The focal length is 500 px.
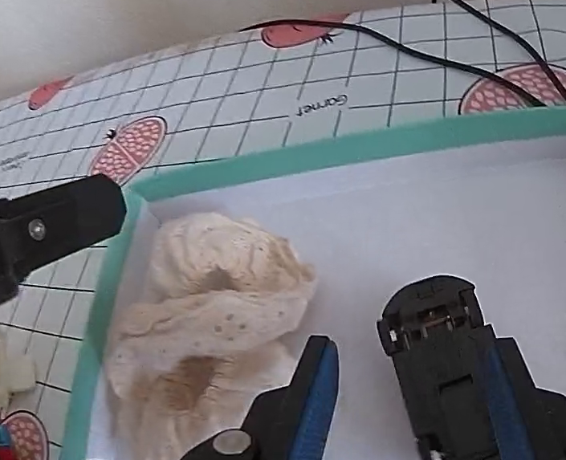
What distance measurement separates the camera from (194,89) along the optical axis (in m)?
0.348

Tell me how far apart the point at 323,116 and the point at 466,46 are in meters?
0.097

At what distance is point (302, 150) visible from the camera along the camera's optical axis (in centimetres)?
22.3

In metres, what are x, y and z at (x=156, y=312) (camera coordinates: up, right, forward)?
(-0.029, -0.047, 0.174)

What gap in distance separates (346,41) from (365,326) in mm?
207

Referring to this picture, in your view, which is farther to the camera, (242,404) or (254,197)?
(254,197)

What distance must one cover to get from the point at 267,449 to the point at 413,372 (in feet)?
0.259

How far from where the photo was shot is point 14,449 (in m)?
0.229

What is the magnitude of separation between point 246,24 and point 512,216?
0.345m

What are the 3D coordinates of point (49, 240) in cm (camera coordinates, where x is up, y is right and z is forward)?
(-0.3, -6.2, 11.9)

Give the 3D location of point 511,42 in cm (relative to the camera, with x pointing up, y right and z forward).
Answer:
(11.3, 13.1, 25.6)

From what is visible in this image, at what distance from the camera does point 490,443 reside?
0.396ft

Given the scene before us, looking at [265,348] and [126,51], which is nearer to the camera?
[265,348]

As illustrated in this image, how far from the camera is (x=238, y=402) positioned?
0.513 feet

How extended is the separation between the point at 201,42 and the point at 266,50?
0.238ft

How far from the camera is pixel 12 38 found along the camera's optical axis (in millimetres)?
532

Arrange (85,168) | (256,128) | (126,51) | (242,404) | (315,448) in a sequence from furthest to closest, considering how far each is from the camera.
(126,51) > (85,168) > (256,128) > (242,404) > (315,448)

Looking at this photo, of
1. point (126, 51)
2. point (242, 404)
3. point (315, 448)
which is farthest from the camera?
point (126, 51)

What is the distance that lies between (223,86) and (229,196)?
0.121m

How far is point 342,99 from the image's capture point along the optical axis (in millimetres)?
279

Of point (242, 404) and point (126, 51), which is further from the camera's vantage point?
point (126, 51)

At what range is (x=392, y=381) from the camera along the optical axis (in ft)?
0.563

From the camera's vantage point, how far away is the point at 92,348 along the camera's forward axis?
209mm
